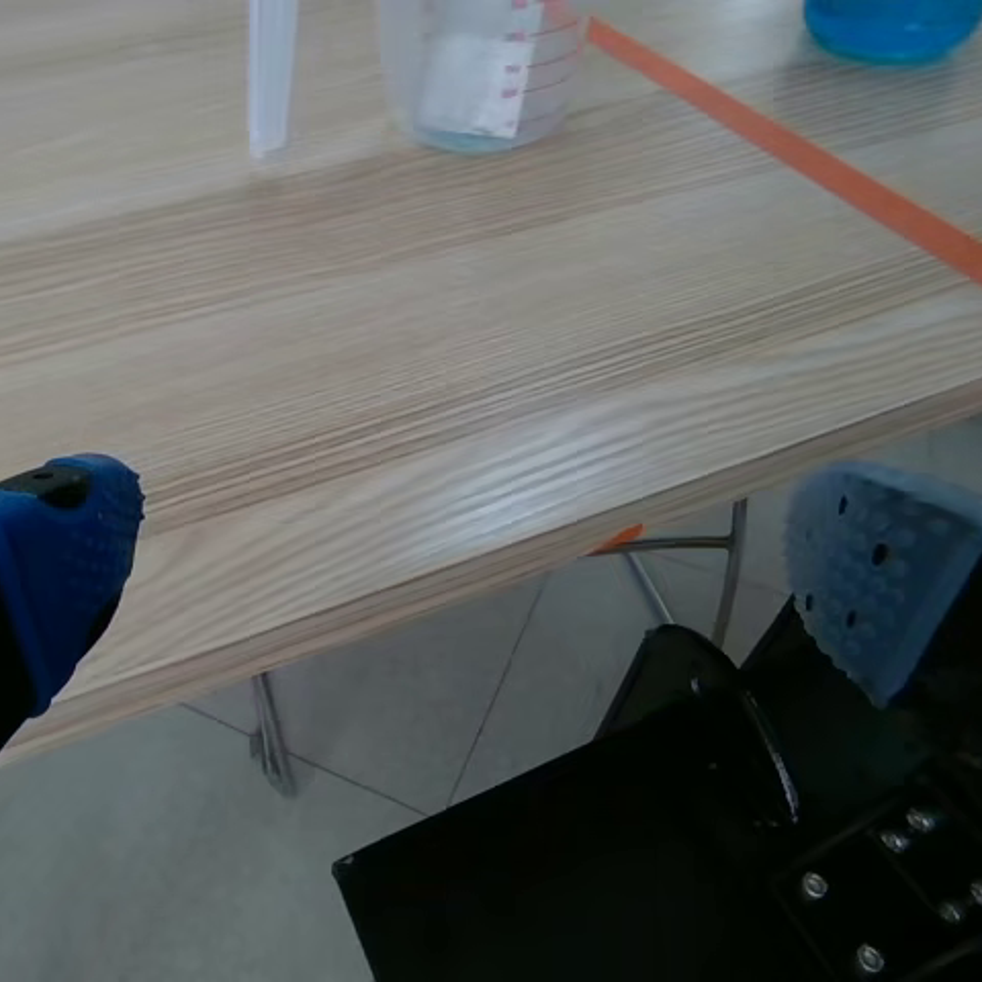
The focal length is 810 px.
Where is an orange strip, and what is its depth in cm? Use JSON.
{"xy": [978, 260], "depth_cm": 26.3}
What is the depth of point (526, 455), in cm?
21.5
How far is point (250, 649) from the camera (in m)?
0.183
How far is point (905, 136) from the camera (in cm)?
32.2
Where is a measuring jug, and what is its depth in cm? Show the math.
Location: (477, 70)
Edge pixels: (387, 76), (571, 76)
Size in the image = 571 − 387 = 184 px
Physical size ≈ 7.1 cm
Depth = focal length × physical size / size in the image = 810 × 7.1 / 184 = 31.3 cm
